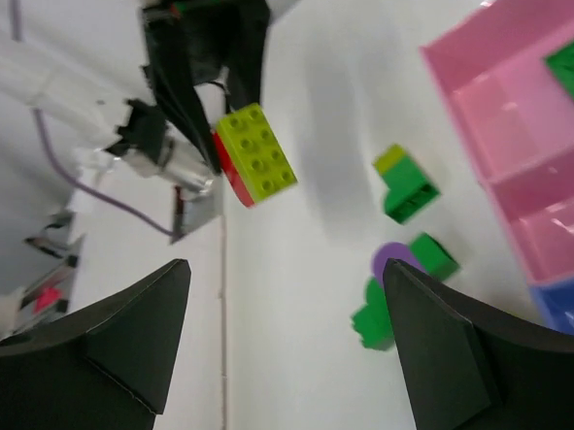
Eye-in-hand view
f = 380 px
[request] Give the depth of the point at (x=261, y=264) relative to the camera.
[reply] 47.6 cm
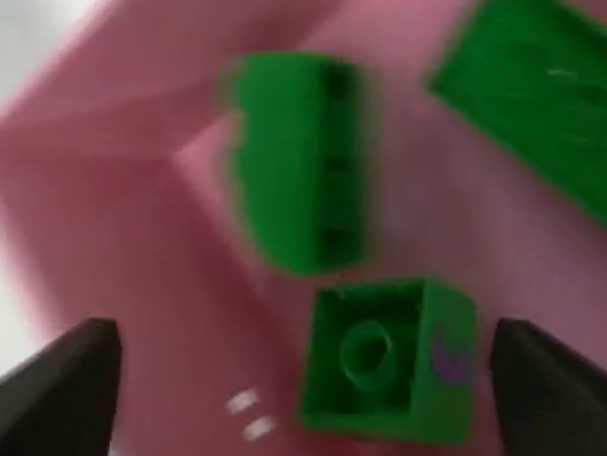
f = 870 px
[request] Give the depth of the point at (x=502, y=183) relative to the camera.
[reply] 19.3 cm
